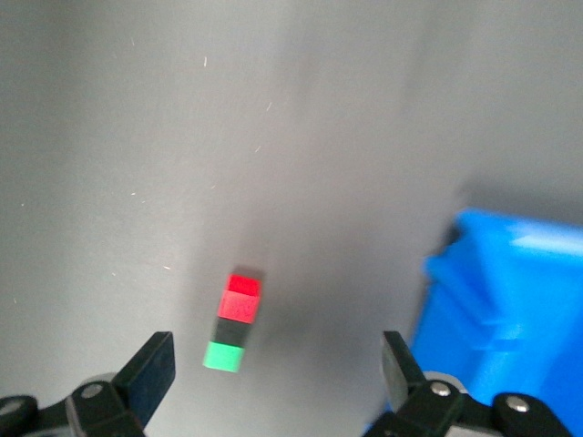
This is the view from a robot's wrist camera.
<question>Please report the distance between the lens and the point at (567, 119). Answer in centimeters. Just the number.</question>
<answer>38.5</answer>
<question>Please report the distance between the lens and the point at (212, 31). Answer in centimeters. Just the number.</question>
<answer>31.8</answer>
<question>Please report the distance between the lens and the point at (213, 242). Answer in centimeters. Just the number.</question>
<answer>38.7</answer>
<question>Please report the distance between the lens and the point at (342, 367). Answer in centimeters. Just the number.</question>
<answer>46.5</answer>
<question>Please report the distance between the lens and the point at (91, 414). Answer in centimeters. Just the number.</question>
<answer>9.3</answer>
